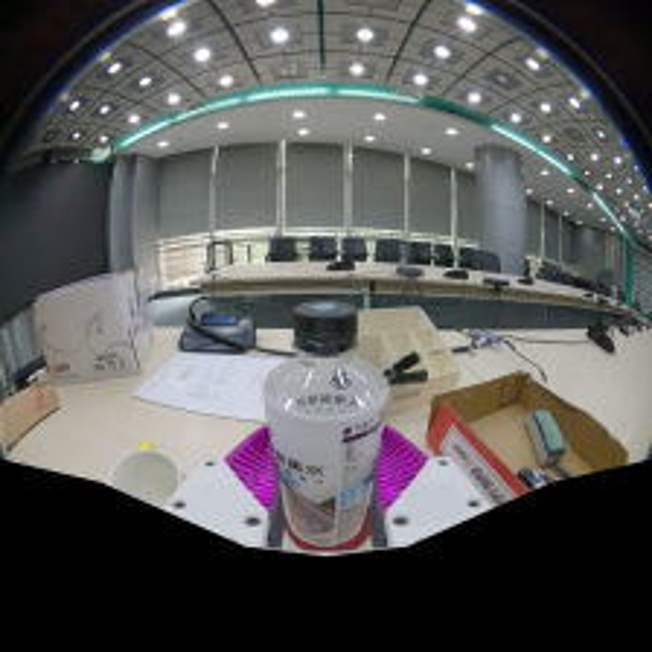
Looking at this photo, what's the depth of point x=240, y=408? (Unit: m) 0.375 m
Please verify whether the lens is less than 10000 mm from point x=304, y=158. yes
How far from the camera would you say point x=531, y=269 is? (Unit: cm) 580.0 cm
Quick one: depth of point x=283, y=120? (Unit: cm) 306.3 cm
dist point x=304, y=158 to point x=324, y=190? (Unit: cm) 83.3 cm
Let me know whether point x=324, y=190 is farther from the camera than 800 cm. no
